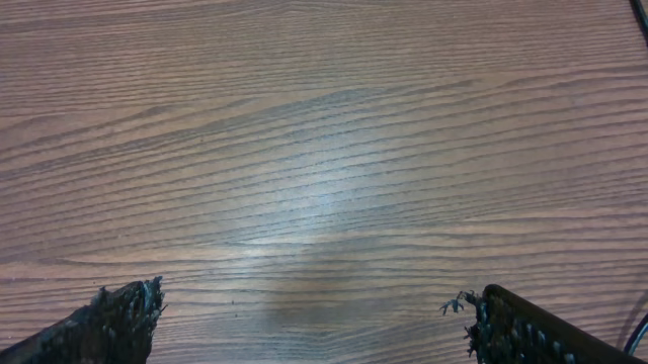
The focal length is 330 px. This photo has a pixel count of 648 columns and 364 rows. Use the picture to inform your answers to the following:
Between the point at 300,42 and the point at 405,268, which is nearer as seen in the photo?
the point at 405,268

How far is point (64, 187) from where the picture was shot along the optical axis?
0.264 m

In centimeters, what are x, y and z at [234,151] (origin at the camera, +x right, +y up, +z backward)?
(-7.2, 2.4, -27.1)

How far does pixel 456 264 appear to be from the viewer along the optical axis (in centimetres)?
25.5

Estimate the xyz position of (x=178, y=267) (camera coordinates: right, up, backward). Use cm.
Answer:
(-11.0, -6.7, -25.3)

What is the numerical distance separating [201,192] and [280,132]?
0.080 metres

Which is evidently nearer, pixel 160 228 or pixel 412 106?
pixel 160 228

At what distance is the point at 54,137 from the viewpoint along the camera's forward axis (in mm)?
272

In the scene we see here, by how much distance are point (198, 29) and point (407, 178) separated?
0.225 meters

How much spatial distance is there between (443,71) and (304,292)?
0.723ft

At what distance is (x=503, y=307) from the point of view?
0.274 feet

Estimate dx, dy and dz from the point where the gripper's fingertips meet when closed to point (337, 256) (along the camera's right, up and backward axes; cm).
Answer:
(1.3, -2.4, -16.0)

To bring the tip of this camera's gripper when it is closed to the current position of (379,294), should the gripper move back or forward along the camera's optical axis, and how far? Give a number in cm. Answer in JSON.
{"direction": "forward", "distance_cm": 15.5}

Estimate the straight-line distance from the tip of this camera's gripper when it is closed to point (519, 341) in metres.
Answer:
0.051

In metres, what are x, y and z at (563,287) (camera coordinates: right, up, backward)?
(0.187, -0.083, -0.252)

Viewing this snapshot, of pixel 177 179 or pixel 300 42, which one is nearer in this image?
pixel 177 179

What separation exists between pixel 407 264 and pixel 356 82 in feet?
0.514

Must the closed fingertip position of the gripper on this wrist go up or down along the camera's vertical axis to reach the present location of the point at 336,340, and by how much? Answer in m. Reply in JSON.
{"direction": "down", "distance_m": 0.084}

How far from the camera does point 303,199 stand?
263 millimetres

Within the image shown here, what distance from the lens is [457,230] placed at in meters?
0.260

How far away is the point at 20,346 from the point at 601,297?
1.104ft

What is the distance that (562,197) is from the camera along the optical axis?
26.6 cm

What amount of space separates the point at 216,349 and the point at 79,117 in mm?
221

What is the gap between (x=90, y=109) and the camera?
277mm

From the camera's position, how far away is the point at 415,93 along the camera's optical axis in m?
0.282
